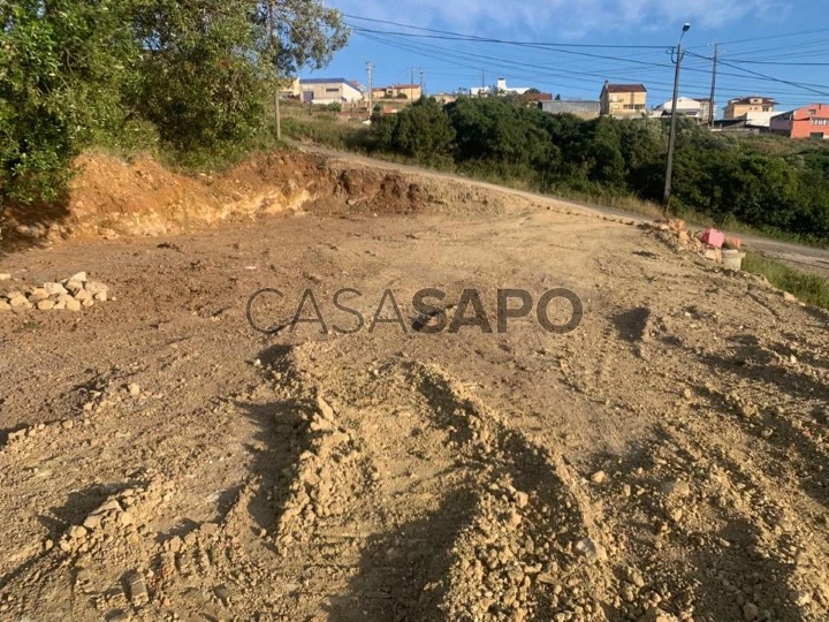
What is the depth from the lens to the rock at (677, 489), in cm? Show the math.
Opposite edges: (661, 487), (690, 490)
Actual size across the line of sight ≈ 17.3 cm
Size in pixels = √((690 − 661)² + (490 − 487)²) = 29 px
Focal length ≈ 590 px
Depth = focal length × actual size ÷ size in pixels = 590 × 17.3 ÷ 29 = 352.0 cm
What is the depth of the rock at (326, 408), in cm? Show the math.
Opposite edges: (318, 395), (332, 422)
Actual size across the line of sight ≈ 21.8 cm
Size in pixels = √((332 − 318)² + (422 − 395)²) = 30 px
Depth = focal length × actual size ÷ size in pixels = 590 × 21.8 ÷ 30 = 428.7 cm
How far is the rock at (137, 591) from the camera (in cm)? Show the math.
Opposite edges: (134, 571), (140, 606)
Actual size across the line of sight ≈ 16.5 cm
Size in pixels = √((140 − 134)² + (606 − 571)²) = 36 px
Depth = focal length × actual size ÷ size in pixels = 590 × 16.5 ÷ 36 = 270.4 cm
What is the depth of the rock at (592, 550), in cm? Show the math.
Opposite edges: (577, 541), (606, 559)
Actual size across the line of sight ≈ 17.1 cm
Size in pixels = √((606 − 577)² + (559 − 541)²) = 34 px
Depth = focal length × actual size ÷ size in pixels = 590 × 17.1 ÷ 34 = 296.7 cm
